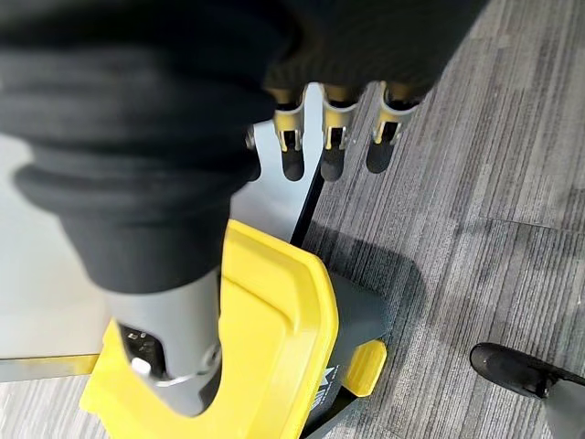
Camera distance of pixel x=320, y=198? 73.7 cm
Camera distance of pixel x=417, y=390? 53.3 cm
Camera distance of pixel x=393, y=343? 57.1 cm
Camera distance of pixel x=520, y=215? 52.6 cm
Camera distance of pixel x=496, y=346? 49.1 cm
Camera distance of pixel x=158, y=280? 6.1 cm
